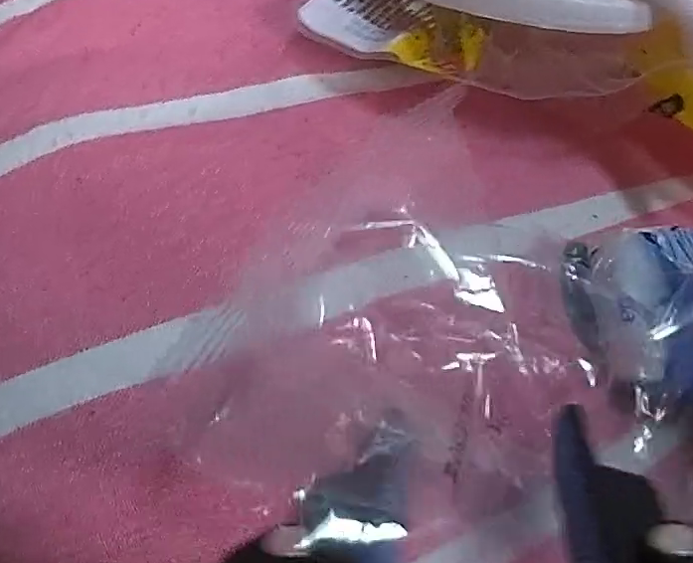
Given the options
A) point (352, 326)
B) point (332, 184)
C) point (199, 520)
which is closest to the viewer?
point (199, 520)

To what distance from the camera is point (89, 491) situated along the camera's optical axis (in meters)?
0.11

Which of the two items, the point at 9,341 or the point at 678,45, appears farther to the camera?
the point at 678,45

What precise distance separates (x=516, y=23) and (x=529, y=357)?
0.301ft

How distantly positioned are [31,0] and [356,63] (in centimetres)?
11.4

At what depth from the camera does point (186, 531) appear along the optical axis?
11.2cm

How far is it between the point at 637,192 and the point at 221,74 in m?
0.14

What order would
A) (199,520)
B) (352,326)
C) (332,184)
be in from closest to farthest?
(199,520) < (352,326) < (332,184)

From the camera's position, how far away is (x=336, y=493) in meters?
0.10

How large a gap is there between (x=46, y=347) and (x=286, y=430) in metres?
0.06

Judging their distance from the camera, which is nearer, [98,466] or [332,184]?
[98,466]

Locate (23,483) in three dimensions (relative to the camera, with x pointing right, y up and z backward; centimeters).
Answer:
(-7.0, -4.1, -11.1)

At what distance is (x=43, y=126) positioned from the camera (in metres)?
0.15

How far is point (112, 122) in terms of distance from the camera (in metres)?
0.15

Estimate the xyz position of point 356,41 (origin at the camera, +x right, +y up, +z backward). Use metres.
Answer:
(0.001, 0.067, -0.163)

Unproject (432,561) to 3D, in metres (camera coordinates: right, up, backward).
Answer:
(0.015, -0.058, -0.116)

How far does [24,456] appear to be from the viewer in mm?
114

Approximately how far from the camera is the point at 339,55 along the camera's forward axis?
0.18m

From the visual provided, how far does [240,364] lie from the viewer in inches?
5.10

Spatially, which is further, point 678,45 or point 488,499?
point 678,45

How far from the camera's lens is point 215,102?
0.533 feet

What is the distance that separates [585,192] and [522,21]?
59 millimetres

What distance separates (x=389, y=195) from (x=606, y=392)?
75 millimetres
